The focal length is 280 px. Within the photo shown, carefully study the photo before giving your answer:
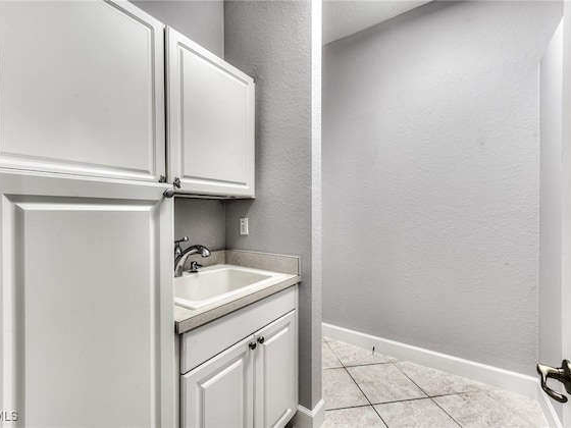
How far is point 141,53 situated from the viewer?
104 centimetres

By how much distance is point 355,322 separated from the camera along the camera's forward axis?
2.45 meters

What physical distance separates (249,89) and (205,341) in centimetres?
136

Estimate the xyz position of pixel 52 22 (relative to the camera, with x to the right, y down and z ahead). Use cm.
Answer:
(-68, -56, 78)

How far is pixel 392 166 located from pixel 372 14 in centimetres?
118

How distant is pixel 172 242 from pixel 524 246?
2.11 m

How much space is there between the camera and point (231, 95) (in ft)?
4.94

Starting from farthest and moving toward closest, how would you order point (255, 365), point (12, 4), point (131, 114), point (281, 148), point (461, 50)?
point (461, 50) > point (281, 148) > point (255, 365) > point (131, 114) > point (12, 4)

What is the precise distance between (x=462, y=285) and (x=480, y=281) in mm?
114

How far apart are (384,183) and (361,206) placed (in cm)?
26

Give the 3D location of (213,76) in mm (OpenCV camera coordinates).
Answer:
(-368, -697, 1396)

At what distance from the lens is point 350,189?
243 cm

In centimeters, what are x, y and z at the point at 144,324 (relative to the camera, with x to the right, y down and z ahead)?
(-40, 32, 78)

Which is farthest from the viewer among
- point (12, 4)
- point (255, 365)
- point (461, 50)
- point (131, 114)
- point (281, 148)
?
point (461, 50)

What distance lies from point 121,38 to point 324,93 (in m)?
1.90

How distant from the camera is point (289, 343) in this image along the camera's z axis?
1451 millimetres

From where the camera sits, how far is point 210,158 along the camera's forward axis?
138 cm

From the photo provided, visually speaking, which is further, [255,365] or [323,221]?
[323,221]

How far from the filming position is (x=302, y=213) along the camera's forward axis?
153 centimetres

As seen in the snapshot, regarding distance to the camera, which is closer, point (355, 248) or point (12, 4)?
point (12, 4)

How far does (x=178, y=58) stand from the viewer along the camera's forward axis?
3.98 ft

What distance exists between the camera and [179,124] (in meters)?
1.22

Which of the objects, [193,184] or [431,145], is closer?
[193,184]
